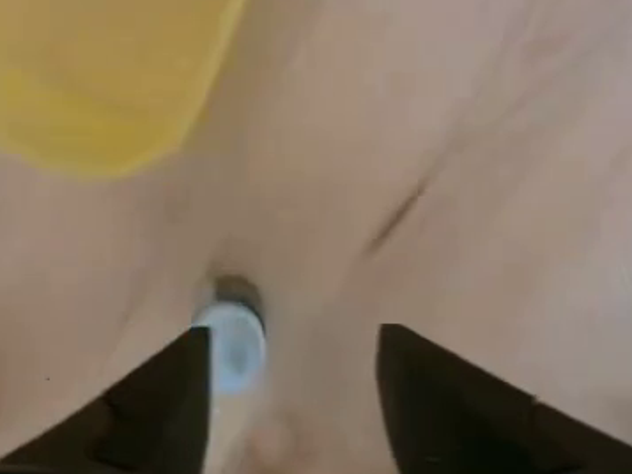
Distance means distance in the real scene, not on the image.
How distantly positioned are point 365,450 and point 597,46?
0.132 meters

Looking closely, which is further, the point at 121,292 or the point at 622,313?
the point at 622,313

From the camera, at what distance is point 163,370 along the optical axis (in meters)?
0.083

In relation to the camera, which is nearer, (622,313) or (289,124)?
(289,124)

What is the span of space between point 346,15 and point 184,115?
0.050 metres

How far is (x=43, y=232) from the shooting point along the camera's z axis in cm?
15.5

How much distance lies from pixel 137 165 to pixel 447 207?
0.088 metres

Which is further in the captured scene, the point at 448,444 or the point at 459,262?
the point at 459,262

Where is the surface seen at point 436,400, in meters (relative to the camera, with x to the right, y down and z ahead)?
(0.016, 0.022, 0.080)

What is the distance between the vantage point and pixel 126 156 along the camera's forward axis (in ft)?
0.506

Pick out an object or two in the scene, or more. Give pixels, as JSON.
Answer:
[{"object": "white-capped bottle", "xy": [229, 338]}]

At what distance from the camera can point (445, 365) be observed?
0.086 m

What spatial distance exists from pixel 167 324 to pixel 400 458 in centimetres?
9.3

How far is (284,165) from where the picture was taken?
161mm

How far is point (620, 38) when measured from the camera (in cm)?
16.7

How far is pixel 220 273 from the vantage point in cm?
16.4

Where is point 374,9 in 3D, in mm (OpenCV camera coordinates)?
(15, -60, 156)

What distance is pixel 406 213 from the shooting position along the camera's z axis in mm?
168
